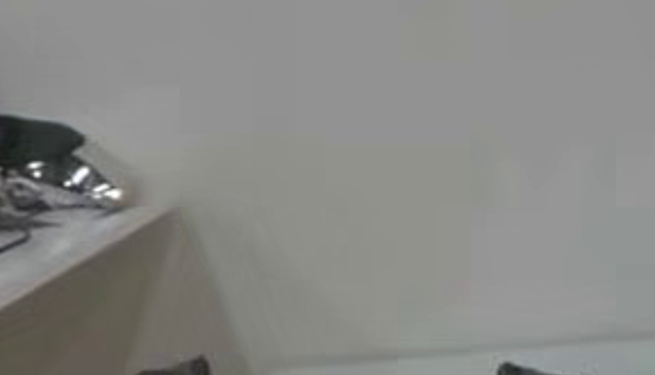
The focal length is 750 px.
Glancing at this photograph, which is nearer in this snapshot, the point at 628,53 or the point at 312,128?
the point at 628,53

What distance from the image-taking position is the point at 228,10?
76.9 cm

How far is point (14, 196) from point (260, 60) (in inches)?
11.06

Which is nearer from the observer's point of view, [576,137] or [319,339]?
[576,137]

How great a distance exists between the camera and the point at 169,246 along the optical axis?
82.4 centimetres

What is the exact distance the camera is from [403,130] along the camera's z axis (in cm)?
75.4

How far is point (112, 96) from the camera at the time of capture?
80.9 cm

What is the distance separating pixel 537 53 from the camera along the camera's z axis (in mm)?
718

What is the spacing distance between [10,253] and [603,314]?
556mm

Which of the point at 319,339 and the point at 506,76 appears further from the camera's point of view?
the point at 319,339

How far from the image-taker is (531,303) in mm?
758

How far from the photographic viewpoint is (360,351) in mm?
800

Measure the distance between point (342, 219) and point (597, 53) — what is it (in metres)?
0.298

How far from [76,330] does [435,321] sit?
1.352 feet

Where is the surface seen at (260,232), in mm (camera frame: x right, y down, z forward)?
(-72, 49, 801)

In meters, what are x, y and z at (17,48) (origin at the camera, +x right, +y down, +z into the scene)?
(-0.341, -0.152, 0.821)

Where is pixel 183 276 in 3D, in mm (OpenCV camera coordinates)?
(-160, 98, 827)

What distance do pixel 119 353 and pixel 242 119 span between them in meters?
0.310

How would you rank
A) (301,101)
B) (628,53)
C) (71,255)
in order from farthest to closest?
(301,101)
(628,53)
(71,255)

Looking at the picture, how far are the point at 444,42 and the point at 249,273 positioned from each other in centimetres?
31.8

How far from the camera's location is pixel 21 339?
877 millimetres

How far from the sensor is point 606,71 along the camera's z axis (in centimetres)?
70.9

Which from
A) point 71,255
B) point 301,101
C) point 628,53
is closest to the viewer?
point 71,255
